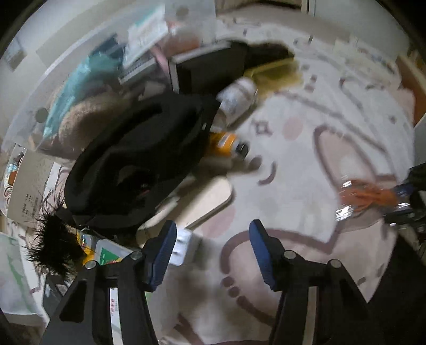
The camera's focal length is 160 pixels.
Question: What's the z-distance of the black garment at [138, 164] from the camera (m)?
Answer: 0.143 metres.

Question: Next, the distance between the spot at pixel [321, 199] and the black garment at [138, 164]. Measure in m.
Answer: 0.207 metres.

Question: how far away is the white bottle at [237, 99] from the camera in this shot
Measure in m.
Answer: 0.201 metres.

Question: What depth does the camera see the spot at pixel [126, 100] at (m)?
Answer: 0.189 metres.

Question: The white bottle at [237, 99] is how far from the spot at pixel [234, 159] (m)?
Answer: 0.084 metres.

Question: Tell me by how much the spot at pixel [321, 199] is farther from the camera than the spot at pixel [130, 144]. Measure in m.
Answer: 0.026 metres.

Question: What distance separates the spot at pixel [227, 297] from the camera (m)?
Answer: 0.146 metres.

